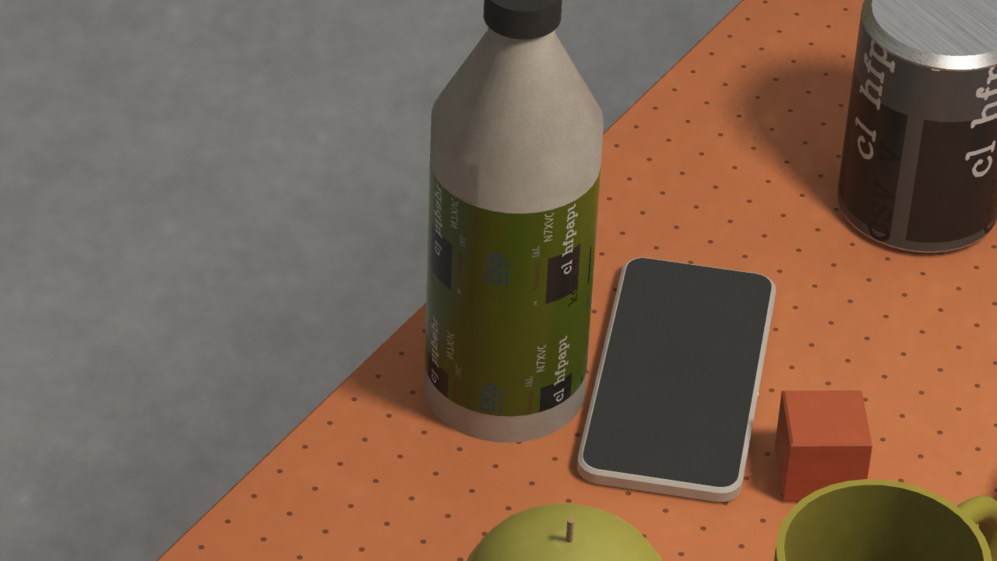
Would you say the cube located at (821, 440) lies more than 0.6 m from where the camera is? yes
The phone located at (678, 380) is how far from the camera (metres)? 1.33 m
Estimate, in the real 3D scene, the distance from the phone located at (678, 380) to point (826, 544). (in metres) 0.16 m
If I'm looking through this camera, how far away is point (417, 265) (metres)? 2.65 m
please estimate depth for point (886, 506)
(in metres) 1.18 m
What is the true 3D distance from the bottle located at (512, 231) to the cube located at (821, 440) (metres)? 0.15 m
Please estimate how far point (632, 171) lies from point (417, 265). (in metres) 1.21 m
